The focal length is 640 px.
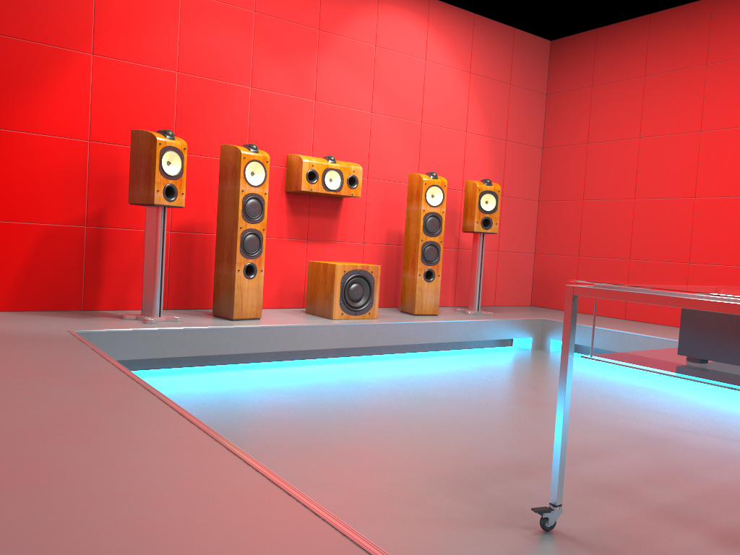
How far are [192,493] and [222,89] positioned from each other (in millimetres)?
3438

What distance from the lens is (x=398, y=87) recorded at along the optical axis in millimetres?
5022

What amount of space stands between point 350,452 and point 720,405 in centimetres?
227

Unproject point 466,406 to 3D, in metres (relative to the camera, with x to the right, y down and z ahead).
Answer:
(0.46, 0.62, 3.08)

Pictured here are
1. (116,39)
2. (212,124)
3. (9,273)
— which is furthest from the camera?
(212,124)

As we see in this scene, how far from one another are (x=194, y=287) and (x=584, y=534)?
3064 millimetres

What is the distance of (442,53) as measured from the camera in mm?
5255

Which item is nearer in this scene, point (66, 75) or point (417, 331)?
point (66, 75)

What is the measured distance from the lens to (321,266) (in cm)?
422

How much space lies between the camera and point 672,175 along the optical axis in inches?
198

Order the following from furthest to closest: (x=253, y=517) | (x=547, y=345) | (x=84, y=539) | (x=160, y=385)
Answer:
(x=547, y=345)
(x=160, y=385)
(x=253, y=517)
(x=84, y=539)

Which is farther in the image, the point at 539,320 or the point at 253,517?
the point at 539,320

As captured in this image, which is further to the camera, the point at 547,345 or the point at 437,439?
the point at 547,345

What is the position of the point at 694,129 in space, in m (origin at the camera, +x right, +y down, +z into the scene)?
(2.47, -1.13, 4.89)

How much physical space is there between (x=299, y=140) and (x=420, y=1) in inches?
63.1

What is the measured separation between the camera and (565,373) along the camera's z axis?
5.65ft

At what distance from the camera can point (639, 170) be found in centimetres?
525

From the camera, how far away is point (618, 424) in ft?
9.58

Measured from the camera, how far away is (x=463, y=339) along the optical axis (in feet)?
14.9

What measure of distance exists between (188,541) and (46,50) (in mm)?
3409

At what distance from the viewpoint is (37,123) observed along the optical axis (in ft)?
11.8

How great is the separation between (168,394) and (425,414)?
118 cm

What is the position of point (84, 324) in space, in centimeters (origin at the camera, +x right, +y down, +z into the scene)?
(-147, 24, 330)
